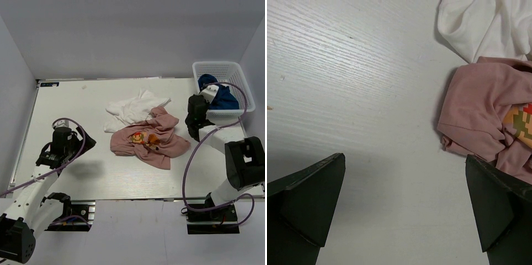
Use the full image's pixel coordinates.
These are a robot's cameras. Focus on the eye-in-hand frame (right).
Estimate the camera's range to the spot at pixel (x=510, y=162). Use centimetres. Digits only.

31.6

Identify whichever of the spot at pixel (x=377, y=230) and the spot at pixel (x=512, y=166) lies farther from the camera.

spot at pixel (x=512, y=166)

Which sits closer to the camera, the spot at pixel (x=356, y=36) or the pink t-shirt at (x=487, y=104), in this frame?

spot at pixel (x=356, y=36)

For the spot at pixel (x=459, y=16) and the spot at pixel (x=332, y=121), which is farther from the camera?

spot at pixel (x=459, y=16)

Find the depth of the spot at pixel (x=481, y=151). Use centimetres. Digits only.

28.4

